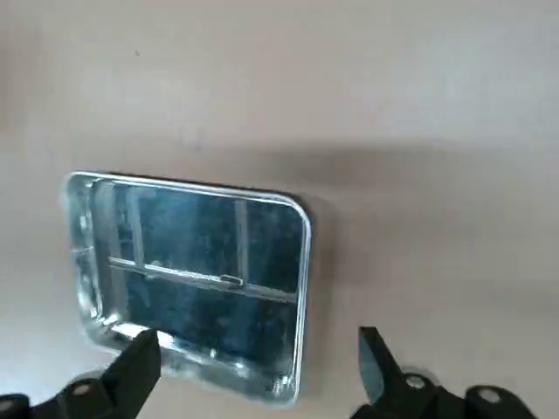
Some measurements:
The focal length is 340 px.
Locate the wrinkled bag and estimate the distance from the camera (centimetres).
I don't see any wrinkled bag in this image.
